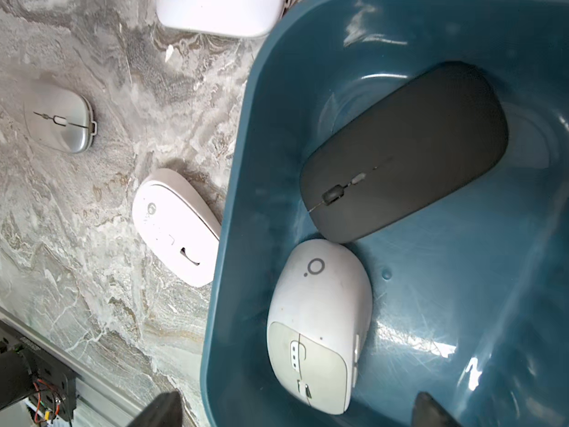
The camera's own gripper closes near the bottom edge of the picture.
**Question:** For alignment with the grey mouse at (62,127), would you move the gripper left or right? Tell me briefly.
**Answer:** It's left for the grey mouse at (62,127).

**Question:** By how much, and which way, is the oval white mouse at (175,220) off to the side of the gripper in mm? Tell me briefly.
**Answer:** It's 96 millimeters left.

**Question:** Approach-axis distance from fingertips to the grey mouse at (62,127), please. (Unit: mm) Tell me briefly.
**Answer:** About 268 millimeters along the axis.

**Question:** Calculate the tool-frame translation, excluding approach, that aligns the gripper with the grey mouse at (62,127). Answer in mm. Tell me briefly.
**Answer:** It's 246 millimeters left and 37 millimeters up.

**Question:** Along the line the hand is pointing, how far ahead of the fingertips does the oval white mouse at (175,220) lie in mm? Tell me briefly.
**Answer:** Around 154 millimeters to go.

